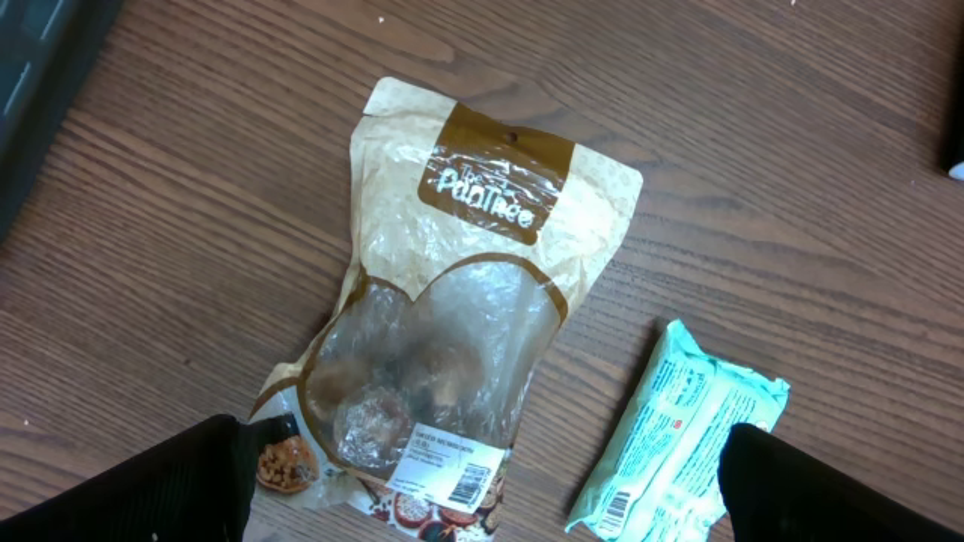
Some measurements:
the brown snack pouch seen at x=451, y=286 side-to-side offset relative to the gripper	left by 16 mm
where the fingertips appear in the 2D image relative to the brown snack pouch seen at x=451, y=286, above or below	below
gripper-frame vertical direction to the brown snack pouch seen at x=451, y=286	down
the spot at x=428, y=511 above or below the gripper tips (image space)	below
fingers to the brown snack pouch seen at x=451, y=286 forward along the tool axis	148 mm
